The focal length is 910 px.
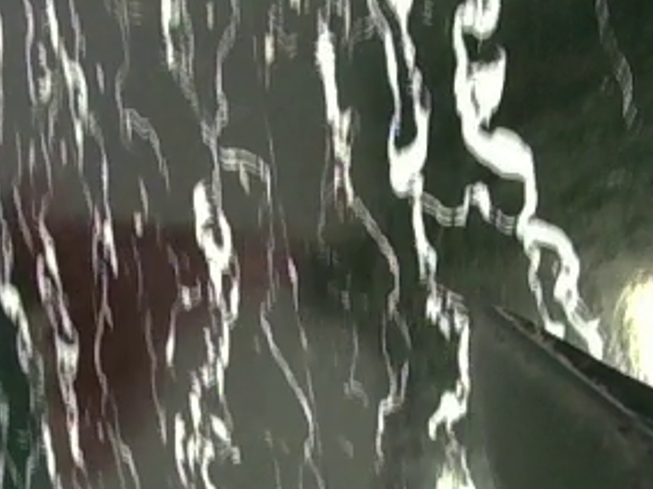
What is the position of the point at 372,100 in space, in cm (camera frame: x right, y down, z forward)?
(1.9, -6.3, 39.4)

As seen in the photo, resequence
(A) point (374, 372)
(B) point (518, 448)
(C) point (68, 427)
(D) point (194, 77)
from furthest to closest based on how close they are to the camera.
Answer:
1. (C) point (68, 427)
2. (D) point (194, 77)
3. (A) point (374, 372)
4. (B) point (518, 448)

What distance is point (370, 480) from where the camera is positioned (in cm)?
40.5

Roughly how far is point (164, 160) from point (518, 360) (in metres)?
0.385

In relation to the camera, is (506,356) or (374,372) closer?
(506,356)

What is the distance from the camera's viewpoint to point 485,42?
35.7cm

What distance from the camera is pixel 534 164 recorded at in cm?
34.6

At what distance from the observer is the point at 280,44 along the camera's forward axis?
0.429m

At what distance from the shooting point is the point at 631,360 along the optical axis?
0.325 m

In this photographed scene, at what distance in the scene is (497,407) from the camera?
140 millimetres

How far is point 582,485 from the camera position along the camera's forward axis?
0.106 meters

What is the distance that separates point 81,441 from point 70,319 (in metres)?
0.076

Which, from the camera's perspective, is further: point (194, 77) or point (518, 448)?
point (194, 77)

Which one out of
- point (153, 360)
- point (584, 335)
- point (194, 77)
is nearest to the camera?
point (584, 335)

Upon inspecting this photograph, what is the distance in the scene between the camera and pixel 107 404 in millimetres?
535

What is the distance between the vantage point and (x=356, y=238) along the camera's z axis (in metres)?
0.403

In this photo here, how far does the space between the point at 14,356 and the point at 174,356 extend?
174mm

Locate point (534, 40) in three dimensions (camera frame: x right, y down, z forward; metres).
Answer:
(0.077, -0.076, 0.343)

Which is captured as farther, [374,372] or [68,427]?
[68,427]

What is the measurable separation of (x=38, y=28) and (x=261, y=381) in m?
0.291

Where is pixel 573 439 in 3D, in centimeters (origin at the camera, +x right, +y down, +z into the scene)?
(2.8, 2.3, 10.9)

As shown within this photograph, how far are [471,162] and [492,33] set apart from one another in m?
0.050

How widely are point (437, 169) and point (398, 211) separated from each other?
0.026m
